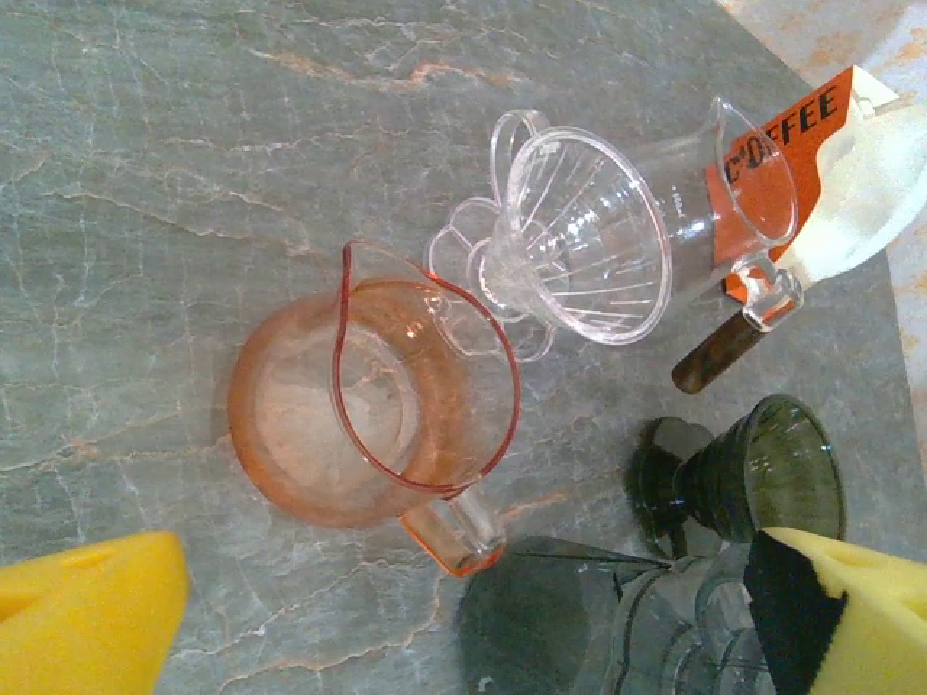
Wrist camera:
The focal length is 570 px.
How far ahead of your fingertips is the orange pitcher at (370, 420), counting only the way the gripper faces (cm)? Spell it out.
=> sixteen centimetres
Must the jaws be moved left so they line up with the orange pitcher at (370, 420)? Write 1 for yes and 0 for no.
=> 1
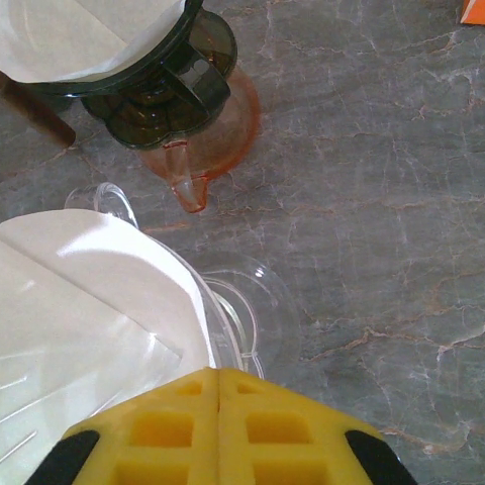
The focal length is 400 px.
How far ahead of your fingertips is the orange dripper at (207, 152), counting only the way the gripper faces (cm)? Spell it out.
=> twenty-three centimetres
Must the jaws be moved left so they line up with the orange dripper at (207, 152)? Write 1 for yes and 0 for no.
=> 1
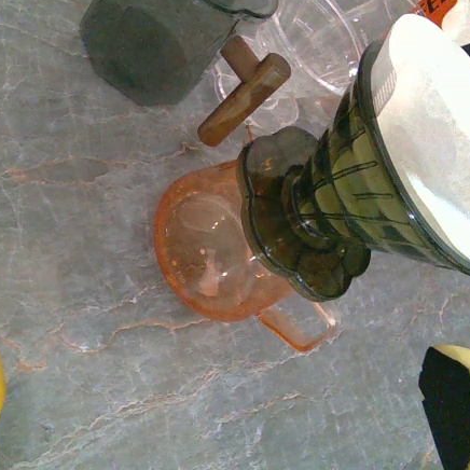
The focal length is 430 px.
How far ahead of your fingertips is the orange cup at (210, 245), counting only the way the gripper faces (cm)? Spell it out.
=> eighteen centimetres
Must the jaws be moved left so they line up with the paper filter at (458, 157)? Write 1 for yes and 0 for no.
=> 0
